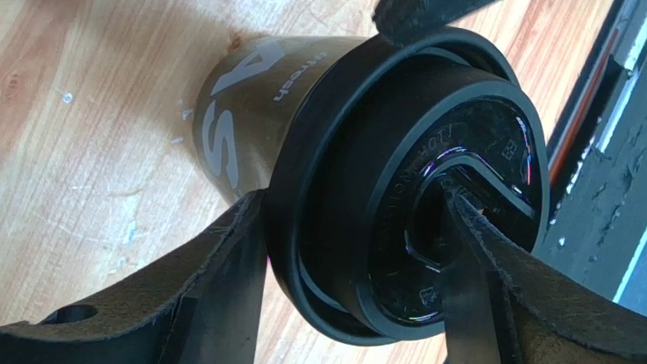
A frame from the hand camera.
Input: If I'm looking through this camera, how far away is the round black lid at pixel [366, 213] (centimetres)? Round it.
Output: 12 cm
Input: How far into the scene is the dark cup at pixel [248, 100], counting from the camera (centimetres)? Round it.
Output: 17 cm
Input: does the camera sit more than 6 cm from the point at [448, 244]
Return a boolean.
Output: true
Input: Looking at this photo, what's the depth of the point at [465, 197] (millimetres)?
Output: 140 mm
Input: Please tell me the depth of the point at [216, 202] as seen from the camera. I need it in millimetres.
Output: 228 mm
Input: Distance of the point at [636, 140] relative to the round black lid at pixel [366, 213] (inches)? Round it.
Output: 13 in
